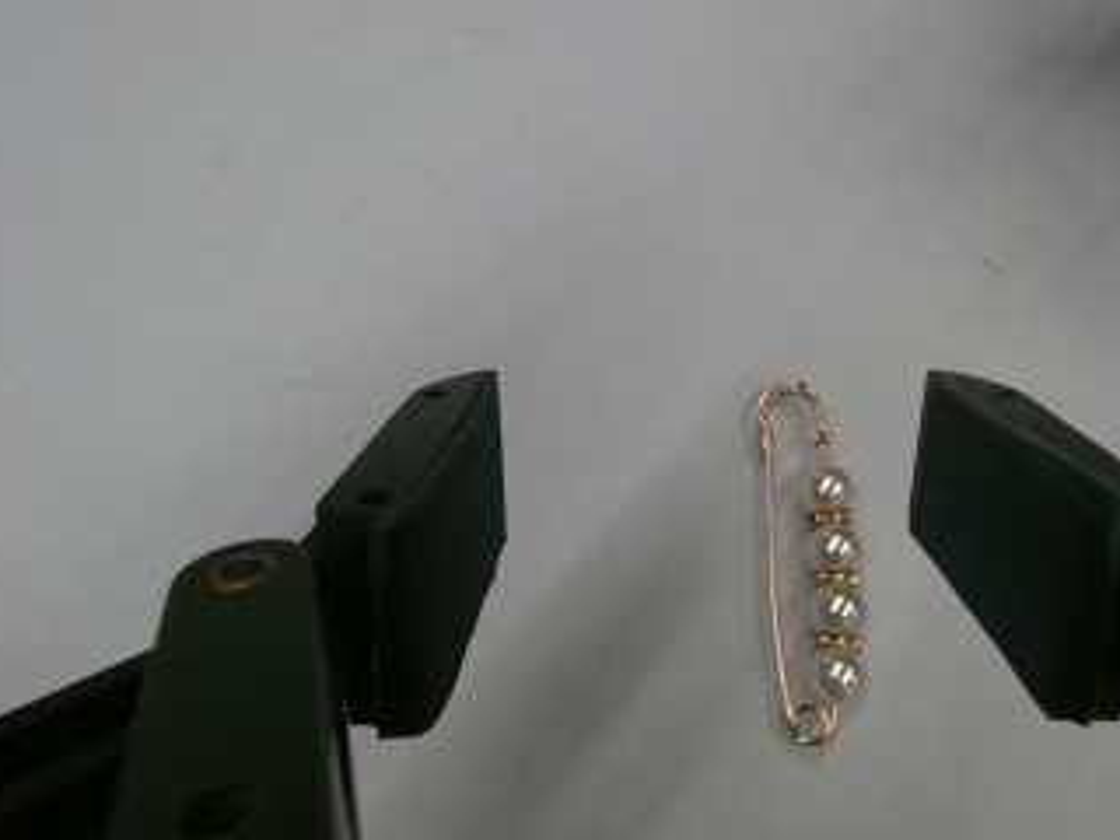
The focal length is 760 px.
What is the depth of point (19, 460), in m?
0.145
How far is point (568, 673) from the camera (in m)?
0.145
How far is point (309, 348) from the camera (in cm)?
16.3
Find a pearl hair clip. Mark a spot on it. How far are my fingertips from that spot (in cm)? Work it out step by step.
Where the fingertips would meet: pixel (729, 434), depth ≈ 11.2 cm
Pearl hair clip: pixel (838, 610), depth ≈ 15.6 cm
Ahead = object depth - fingertip depth = 15.6 - 11.2 = 4.4 cm
Right of the fingertips ≈ 2.6 cm
Down from the fingertips ≈ 3.7 cm
Distance = √(ahead² + right² + down²) = √(4.4² + 2.6² + 3.7²) = 6.3 cm
